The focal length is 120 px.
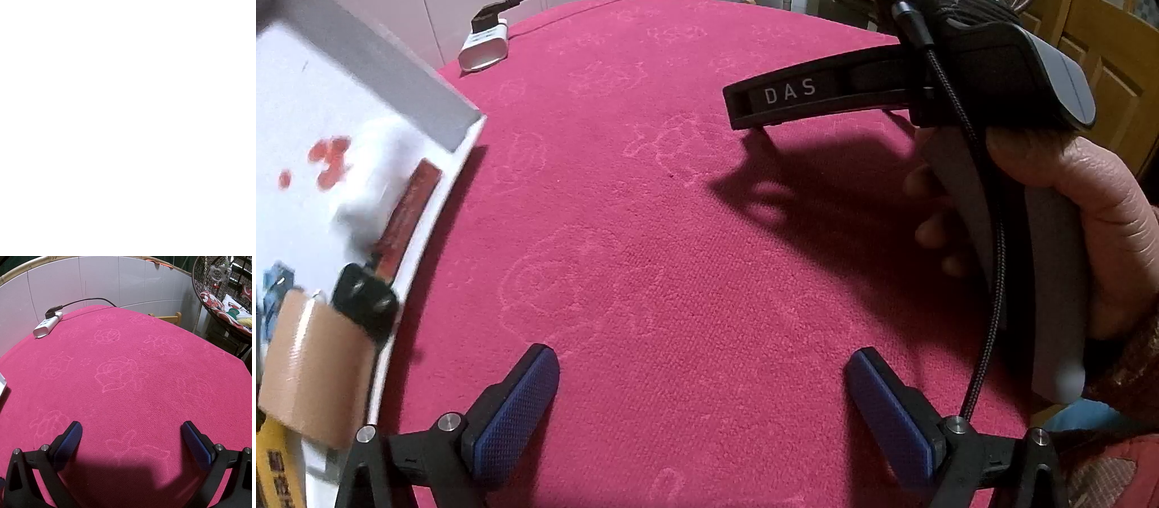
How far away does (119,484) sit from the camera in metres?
0.078

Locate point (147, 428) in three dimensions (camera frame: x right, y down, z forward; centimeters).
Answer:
(2.2, 4.6, 11.2)

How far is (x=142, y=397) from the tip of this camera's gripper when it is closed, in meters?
0.027

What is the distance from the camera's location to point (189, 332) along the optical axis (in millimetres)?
227

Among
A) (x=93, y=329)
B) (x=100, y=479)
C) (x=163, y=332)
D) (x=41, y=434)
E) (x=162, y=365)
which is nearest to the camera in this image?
(x=100, y=479)

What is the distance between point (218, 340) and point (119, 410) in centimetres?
155.6

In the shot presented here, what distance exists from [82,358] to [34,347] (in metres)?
0.178

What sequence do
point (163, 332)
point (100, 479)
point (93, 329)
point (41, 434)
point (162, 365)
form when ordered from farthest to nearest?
point (93, 329) → point (163, 332) → point (162, 365) → point (41, 434) → point (100, 479)

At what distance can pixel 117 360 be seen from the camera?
0.174 meters

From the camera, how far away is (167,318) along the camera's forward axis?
598mm

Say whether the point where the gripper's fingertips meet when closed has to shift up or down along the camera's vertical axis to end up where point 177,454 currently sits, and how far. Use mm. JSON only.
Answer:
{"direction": "down", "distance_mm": 28}

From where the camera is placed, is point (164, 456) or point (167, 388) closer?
point (164, 456)

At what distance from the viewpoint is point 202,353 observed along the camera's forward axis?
0.590 ft

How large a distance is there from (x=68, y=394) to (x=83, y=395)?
0.88 inches

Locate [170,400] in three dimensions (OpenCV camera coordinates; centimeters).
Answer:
(5.2, 2.1, 12.9)

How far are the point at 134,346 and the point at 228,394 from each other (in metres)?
0.170

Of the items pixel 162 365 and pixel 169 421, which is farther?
pixel 162 365

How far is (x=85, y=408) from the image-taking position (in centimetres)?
12.8

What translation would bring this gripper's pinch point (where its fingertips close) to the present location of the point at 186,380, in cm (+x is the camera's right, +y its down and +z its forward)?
(7.3, -4.4, 1.8)

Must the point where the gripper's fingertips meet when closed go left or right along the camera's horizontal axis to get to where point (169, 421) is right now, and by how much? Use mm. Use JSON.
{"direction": "right", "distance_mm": 39}

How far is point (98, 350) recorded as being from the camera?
192 mm

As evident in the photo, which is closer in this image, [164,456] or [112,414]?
[164,456]

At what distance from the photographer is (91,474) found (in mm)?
83

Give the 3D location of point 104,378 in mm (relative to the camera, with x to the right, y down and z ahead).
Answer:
(-28, -4, 153)

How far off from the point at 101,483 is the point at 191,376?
169 mm

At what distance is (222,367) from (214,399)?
0.080m

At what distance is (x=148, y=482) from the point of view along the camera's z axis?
77mm
